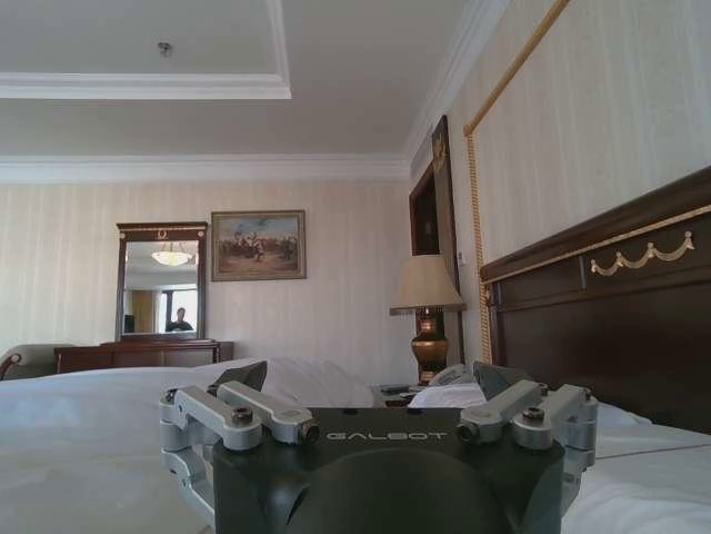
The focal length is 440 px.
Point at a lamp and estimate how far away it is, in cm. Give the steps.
Pixel: (426, 289)
Opposite edges: (407, 262), (446, 353)
Span in pixels = √((446 − 407)² + (353 − 262)²) = 99 px
Actual span ≈ 54.4 cm
Distance = focal length × actual span ÷ span in pixels = 440 × 54.4 ÷ 99 = 241.8 cm
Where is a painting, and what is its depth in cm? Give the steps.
Pixel: (258, 245)
Opposite edges: (212, 245), (304, 245)
Span in pixels = 304 − 212 = 92 px
Actual span ≈ 77.9 cm
Distance = focal length × actual span ÷ span in pixels = 440 × 77.9 ÷ 92 = 372.6 cm
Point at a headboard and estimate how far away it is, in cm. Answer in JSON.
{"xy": [601, 306], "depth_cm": 120.5}
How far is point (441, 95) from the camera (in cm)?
276.9
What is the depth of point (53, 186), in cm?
367.7
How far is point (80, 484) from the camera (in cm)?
56.1
